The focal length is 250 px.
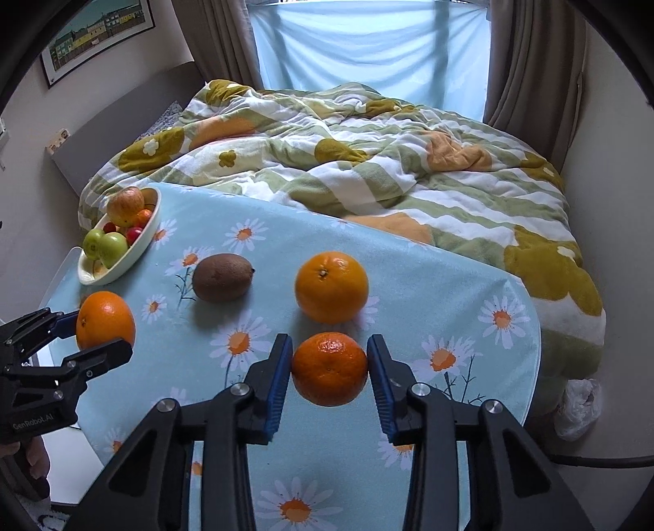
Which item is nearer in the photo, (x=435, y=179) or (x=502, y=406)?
(x=502, y=406)

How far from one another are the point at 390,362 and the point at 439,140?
2.437 ft

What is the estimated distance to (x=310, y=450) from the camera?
15.8cm

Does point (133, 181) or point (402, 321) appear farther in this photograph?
point (133, 181)

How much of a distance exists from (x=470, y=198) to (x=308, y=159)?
1.466ft

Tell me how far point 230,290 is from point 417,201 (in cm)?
48.8

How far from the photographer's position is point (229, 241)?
281 mm

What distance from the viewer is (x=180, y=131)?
28.96 inches

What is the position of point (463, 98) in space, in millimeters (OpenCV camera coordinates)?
(705, -937, 906)

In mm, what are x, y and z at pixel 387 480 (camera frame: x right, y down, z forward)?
(45, 150, 139)

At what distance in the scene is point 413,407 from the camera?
2.85 inches

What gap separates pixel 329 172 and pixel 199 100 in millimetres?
951

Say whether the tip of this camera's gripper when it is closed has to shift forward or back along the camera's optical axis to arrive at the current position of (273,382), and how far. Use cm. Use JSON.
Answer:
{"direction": "back", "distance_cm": 4.4}

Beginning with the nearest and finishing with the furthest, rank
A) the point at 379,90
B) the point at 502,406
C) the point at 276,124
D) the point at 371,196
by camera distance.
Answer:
the point at 502,406 < the point at 371,196 < the point at 276,124 < the point at 379,90

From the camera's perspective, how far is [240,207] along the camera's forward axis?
1.026ft

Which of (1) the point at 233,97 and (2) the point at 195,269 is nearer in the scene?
(2) the point at 195,269

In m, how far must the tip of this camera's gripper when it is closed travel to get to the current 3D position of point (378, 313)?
0.095

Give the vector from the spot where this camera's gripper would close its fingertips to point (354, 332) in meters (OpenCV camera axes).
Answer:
(0.022, 0.008, 0.078)

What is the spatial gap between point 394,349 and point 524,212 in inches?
22.07

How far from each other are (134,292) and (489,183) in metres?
0.813

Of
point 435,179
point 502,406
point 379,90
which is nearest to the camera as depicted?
point 502,406

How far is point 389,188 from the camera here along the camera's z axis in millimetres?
531

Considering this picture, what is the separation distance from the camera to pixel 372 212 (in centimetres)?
53.3

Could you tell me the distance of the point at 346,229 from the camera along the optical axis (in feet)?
0.890

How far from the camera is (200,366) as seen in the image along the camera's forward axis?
20.3cm

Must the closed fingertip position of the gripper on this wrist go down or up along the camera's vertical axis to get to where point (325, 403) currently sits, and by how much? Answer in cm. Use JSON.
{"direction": "down", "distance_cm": 2.3}

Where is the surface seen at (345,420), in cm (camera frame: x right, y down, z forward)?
(1.4, 10.8, 16.9)
